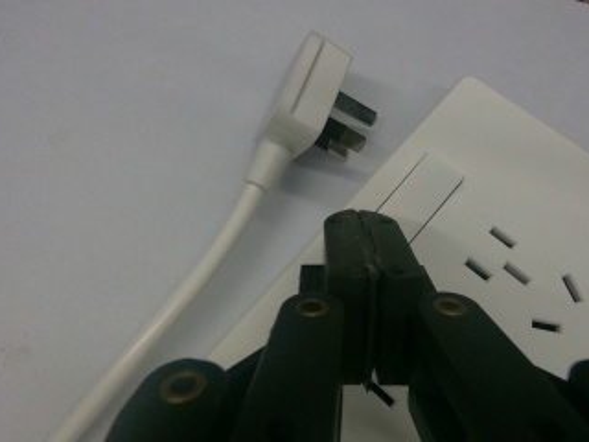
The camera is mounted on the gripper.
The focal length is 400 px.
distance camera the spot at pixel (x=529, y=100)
15.3 centimeters, roughly.
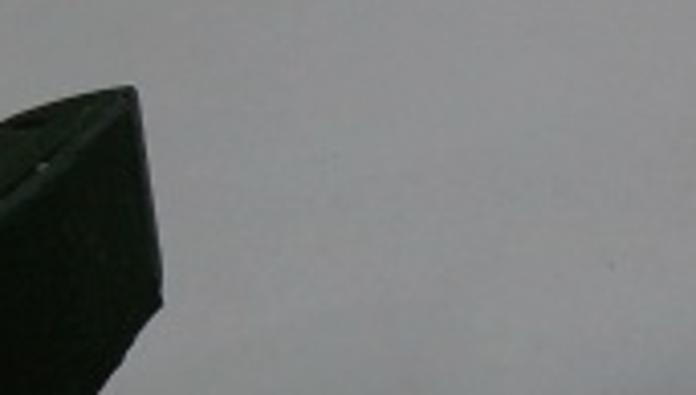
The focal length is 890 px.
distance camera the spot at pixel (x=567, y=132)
22.6 centimeters, roughly.
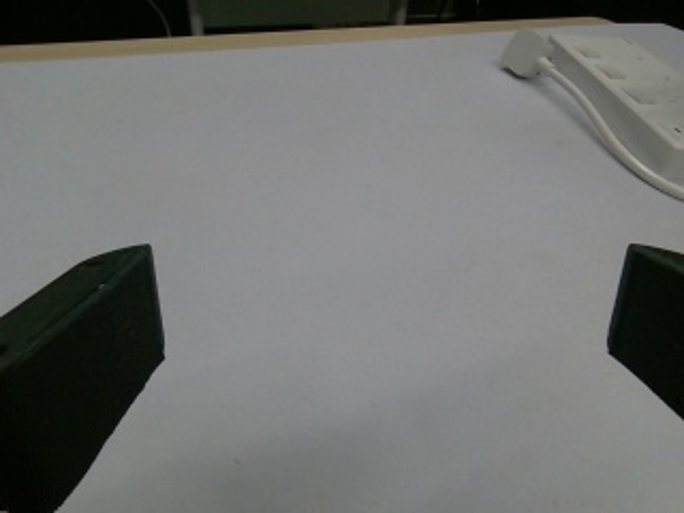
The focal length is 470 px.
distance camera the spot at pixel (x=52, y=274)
21.0 centimeters, roughly.
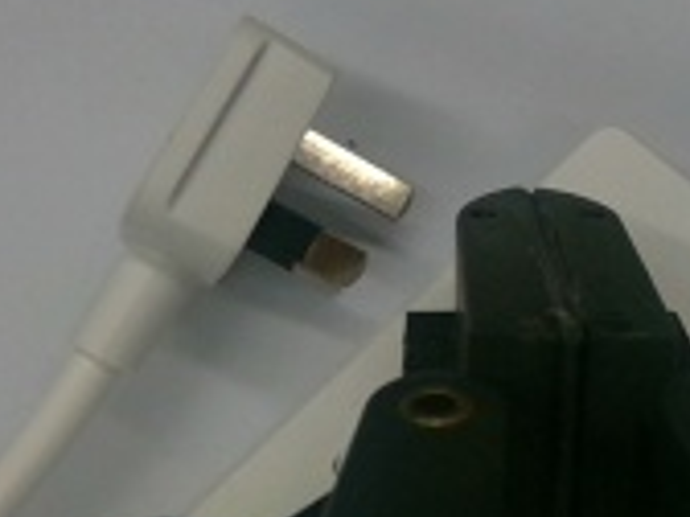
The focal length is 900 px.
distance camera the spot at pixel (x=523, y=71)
15.9 centimeters, roughly.
